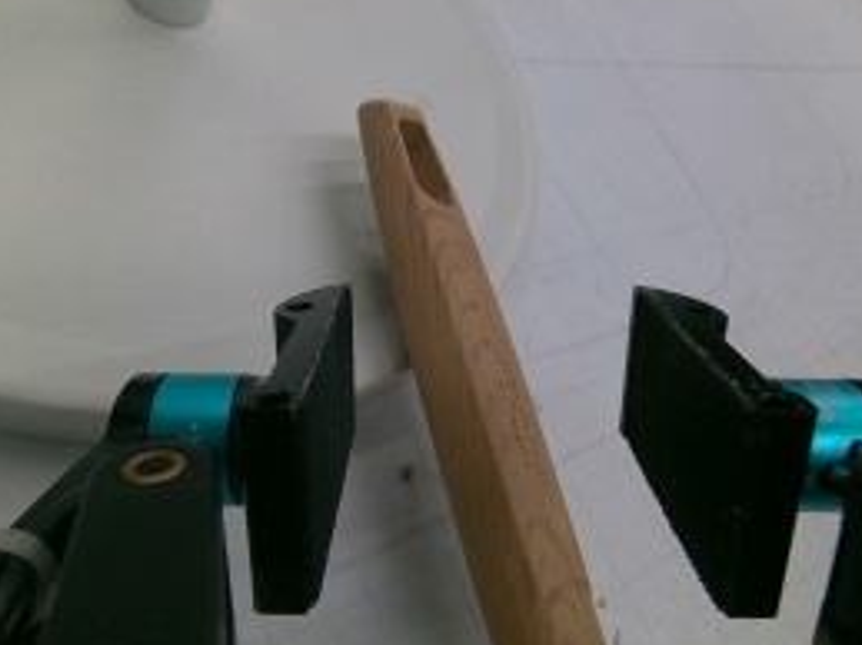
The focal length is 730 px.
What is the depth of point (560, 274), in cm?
20.5
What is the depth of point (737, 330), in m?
0.233
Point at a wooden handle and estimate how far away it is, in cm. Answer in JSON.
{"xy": [494, 457], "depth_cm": 12.7}
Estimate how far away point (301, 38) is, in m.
0.184
